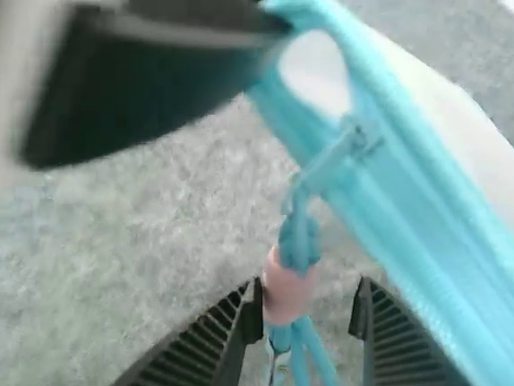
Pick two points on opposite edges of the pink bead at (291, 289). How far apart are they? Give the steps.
Physical span ~ 1.5 cm
Edge pixels: (263, 282), (310, 294)
Span in pixels = sqrt((310 - 263)**2 + (294 - 282)**2) = 49 px
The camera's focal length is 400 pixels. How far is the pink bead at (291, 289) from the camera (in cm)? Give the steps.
Distance = focal length * physical span / span in pixels = 400 * 1.5 / 49 = 12.2 cm
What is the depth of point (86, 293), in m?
0.198
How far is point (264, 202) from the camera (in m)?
0.237
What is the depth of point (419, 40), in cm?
34.1
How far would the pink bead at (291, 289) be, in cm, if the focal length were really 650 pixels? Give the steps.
Distance = focal length * physical span / span in pixels = 650 * 1.5 / 49 = 19.9 cm
